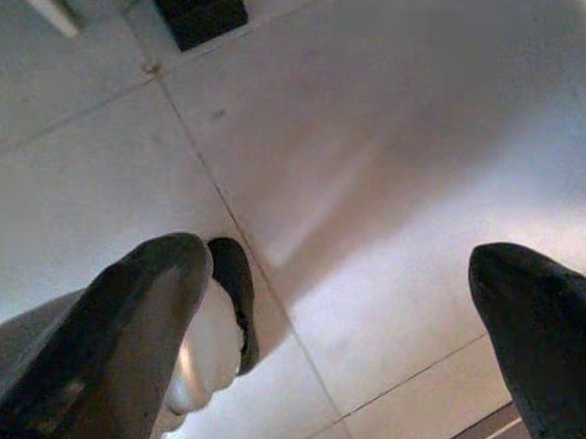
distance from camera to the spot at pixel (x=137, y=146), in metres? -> 0.637m.
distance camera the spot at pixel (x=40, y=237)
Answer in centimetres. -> Estimated at 63.4cm.
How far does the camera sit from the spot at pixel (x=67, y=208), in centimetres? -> Roughly 63.5cm.
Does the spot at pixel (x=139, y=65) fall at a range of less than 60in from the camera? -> Yep
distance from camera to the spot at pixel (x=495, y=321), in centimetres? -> Close to 9.2cm.
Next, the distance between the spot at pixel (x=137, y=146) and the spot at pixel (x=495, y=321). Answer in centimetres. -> Looks like 62.9cm.
